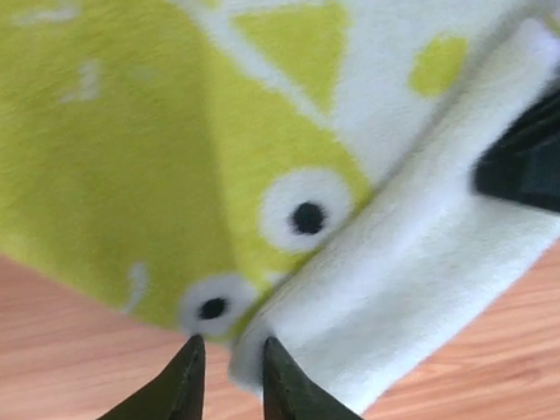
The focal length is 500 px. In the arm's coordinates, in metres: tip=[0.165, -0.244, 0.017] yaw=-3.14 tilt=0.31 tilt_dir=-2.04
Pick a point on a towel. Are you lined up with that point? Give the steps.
Towel: pixel (234, 157)
Spot straight below the gripper: (231, 346)
Offset right in the image ≈ 0.001 m
Offset up in the image ≈ 0.059 m
Image right, in the arm's axes = (cos(yaw), sin(yaw)) = (cos(-3.14), sin(-3.14)) = (-1.000, -0.002)
Image up, in the arm's axes = (-sin(yaw), cos(yaw)) = (0.002, -1.000)
Move = offset right × image right + offset up × image up = 0.001 × (-1.000, -0.002) + 0.059 × (0.002, -1.000) = (-0.001, -0.059) m
Goal = tip + move = (0.165, -0.244) + (-0.001, -0.059) = (0.164, -0.303) m
Length of the move = √((-0.001)² + (-0.059)²) = 0.059 m
Lined up (within 0.02 m)? 0.059 ≥ 0.02, so no
